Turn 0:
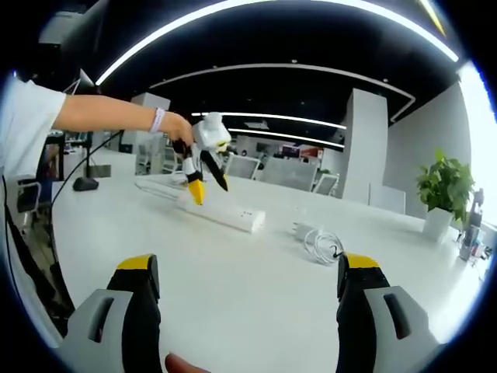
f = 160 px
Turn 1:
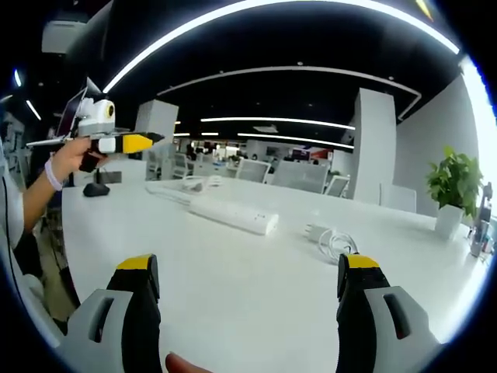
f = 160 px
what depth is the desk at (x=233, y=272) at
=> 0.19 m
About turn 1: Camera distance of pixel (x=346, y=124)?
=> 3.75 m
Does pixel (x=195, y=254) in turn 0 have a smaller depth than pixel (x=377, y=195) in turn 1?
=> Yes
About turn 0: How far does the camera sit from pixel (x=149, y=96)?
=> 3.70 m
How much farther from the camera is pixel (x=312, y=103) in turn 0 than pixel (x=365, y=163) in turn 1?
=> 1.19 m
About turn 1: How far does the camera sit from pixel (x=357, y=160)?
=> 2.30 m
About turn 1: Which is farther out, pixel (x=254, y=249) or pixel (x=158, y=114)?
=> Pixel (x=158, y=114)
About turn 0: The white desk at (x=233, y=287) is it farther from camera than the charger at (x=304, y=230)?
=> No
